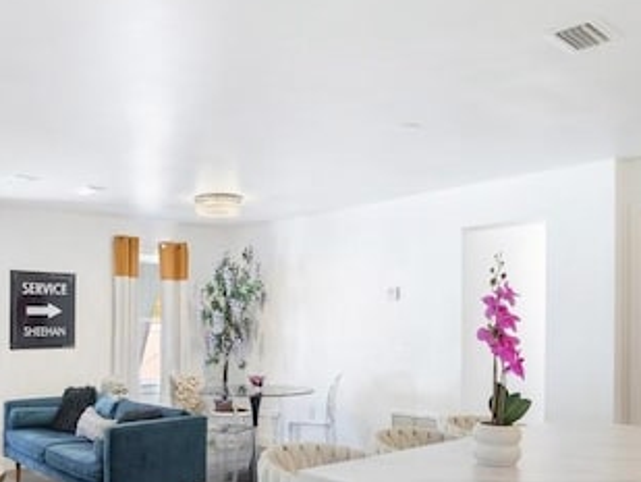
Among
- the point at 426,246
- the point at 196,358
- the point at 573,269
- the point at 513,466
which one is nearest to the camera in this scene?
the point at 513,466

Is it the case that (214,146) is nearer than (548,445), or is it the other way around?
(548,445)

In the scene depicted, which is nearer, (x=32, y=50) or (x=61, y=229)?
(x=32, y=50)

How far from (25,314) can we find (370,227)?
3.45 meters

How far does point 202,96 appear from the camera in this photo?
3377 millimetres

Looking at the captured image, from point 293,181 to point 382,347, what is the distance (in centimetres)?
190

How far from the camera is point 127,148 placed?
4.27 metres

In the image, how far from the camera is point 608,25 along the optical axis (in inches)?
112

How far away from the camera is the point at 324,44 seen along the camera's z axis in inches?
113

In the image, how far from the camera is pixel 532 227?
19.0ft

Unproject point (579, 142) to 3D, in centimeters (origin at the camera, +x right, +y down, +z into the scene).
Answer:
(157, -57, 455)

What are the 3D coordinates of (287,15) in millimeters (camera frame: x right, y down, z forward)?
(-137, -801, 2589)

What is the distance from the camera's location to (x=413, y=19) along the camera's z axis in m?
2.69

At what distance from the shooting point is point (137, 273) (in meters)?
7.07

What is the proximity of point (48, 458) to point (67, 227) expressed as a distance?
2.59m

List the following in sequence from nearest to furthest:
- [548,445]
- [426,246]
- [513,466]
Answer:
[513,466] < [548,445] < [426,246]

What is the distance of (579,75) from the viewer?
132 inches

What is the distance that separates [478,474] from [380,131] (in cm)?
256

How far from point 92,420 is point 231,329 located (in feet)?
8.68

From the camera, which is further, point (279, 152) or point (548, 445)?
point (279, 152)

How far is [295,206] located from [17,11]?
14.4ft

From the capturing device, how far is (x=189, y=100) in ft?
11.3

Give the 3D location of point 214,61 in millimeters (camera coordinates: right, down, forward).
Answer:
(-463, -747, 2953)
